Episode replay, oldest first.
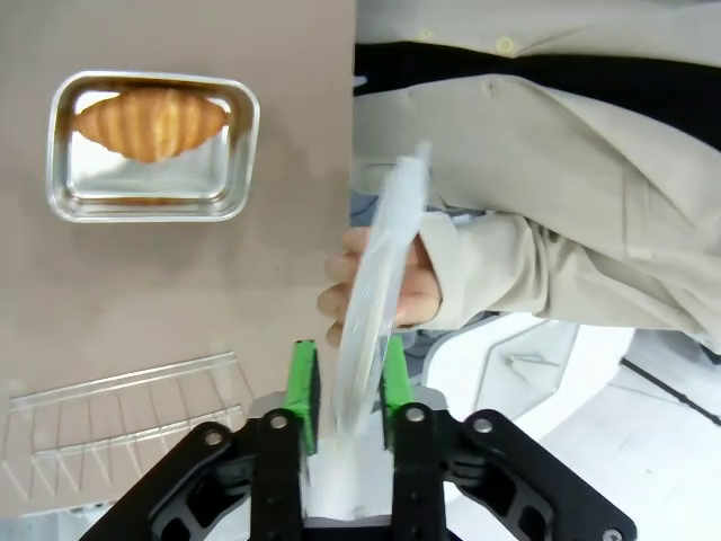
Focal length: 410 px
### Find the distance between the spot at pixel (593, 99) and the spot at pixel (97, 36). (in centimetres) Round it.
44

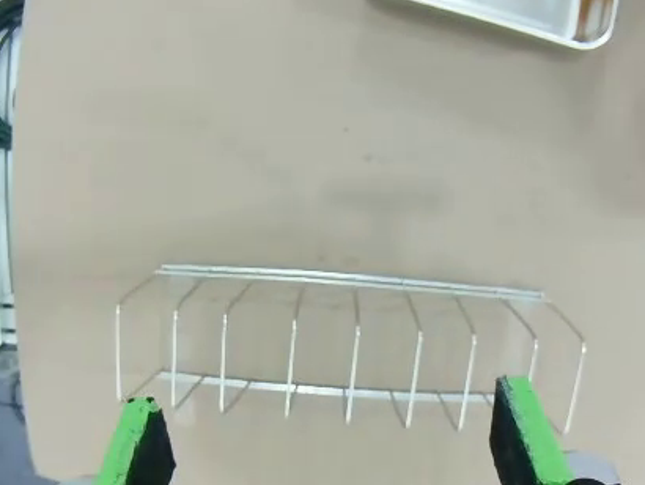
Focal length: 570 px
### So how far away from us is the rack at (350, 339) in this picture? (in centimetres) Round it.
43

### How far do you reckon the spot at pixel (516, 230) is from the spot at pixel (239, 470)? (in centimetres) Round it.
29

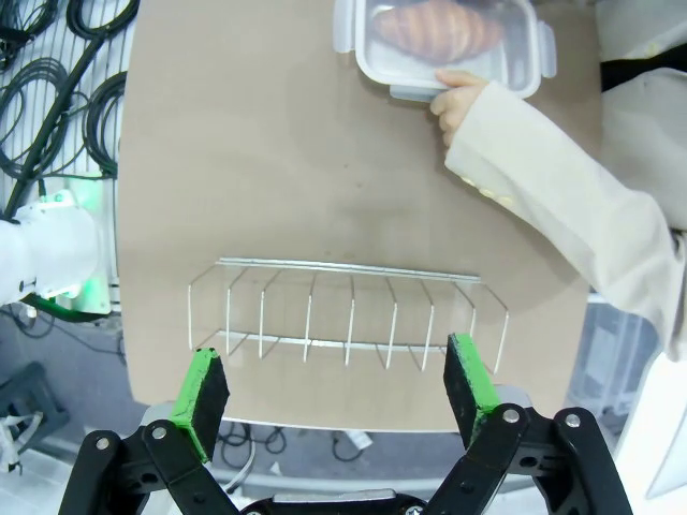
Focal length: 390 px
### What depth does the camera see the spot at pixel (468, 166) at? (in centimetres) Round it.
33

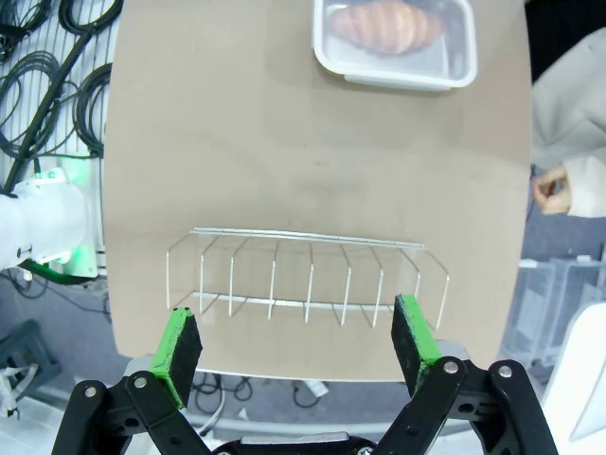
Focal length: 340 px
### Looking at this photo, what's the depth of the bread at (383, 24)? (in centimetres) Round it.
36

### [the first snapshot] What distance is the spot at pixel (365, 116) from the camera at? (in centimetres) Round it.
45

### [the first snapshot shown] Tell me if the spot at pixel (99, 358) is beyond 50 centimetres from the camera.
No.

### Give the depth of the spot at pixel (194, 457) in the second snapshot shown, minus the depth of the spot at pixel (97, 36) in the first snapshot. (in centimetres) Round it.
17

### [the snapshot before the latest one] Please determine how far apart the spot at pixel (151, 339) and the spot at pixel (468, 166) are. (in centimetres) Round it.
42

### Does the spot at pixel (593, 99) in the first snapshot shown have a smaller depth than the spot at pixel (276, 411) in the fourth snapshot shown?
Yes.

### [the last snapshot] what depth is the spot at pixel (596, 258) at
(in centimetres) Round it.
131

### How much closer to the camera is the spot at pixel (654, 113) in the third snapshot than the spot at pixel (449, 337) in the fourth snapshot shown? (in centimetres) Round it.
13

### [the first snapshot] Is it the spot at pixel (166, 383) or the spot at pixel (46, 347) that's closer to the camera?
spot at pixel (46, 347)

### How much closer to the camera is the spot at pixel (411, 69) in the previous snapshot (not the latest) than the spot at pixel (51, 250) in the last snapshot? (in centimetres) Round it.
10

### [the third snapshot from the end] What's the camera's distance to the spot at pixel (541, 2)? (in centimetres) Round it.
40

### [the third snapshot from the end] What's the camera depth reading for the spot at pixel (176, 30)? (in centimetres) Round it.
42

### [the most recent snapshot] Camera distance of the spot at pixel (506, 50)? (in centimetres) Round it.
39

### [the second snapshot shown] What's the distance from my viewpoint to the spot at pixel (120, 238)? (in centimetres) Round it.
44

